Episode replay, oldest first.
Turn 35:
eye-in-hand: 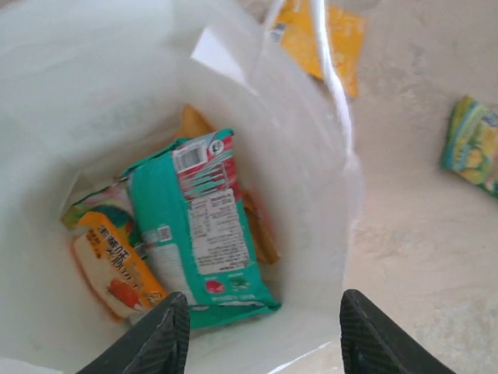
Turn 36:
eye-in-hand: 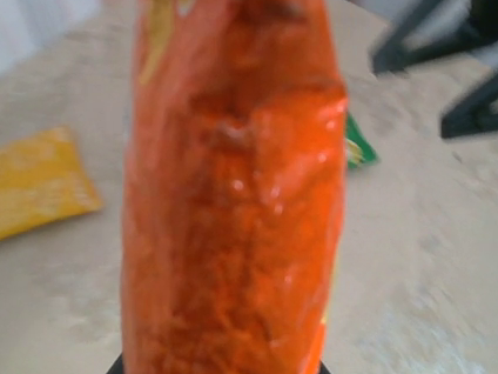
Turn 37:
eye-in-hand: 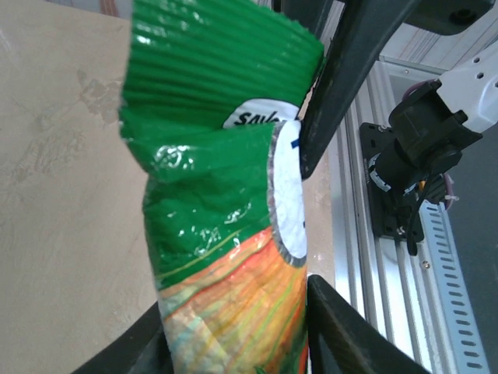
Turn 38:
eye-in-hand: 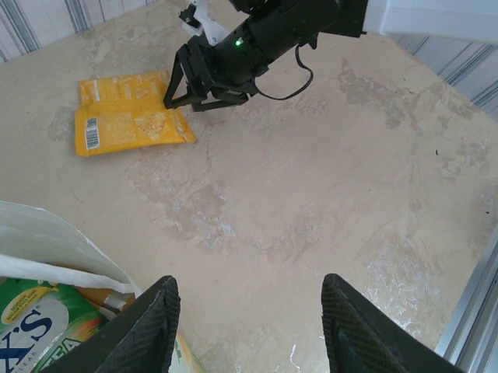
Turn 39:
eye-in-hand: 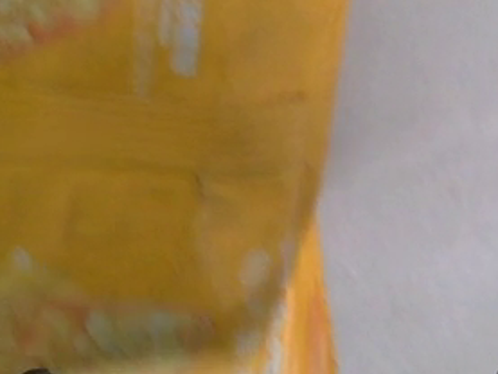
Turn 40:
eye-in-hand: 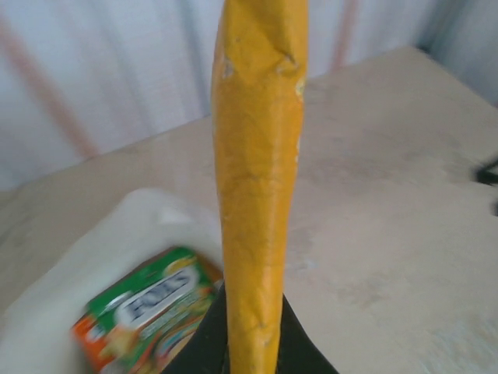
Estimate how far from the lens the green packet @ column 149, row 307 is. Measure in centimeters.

33.9cm.

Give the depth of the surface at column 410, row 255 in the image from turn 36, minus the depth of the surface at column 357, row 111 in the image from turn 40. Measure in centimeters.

-18.4cm.

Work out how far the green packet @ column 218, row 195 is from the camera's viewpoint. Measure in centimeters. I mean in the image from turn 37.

4.8cm.

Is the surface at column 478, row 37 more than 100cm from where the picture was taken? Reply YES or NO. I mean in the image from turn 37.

NO.

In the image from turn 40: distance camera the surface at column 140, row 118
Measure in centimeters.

62.5cm.

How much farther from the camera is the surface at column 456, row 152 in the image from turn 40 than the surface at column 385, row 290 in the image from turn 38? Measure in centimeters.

20.8cm.

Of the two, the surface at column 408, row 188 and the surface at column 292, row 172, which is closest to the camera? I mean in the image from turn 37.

The surface at column 292, row 172.

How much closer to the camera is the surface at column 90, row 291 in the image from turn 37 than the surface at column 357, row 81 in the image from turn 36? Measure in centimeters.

33.6cm.

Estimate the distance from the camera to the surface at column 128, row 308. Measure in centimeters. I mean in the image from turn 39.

10.6cm.

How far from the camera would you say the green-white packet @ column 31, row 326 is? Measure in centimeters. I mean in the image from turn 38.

20.2cm.

